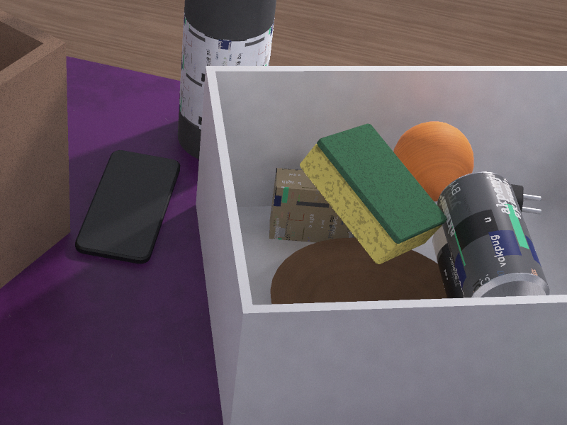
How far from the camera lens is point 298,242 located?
1191 mm

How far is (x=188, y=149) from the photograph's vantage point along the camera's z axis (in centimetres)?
127.3

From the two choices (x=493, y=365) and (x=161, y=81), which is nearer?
(x=493, y=365)

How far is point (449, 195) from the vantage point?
103.0 centimetres

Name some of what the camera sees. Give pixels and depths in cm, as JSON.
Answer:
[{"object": "can", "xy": [490, 239], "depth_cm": 97.9}, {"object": "phone", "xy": [128, 207], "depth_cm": 119.6}]

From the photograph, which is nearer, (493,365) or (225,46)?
(493,365)

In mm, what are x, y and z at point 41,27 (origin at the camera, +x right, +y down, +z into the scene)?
(-500, -383, 2537)

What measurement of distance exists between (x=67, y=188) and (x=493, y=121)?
411 millimetres

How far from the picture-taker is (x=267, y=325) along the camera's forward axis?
90.3 centimetres

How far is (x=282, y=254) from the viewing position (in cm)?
117.7

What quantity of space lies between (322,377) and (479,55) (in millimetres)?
1773

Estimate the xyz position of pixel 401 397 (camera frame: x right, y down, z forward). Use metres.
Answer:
(0.095, 0.148, 0.985)

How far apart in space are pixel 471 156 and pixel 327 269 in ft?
0.560

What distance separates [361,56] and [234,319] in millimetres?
1700

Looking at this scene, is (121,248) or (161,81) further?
(161,81)

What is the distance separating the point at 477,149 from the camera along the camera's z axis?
1.211 metres

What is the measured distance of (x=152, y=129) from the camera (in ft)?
4.262

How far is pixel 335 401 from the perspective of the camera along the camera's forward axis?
97.7 centimetres
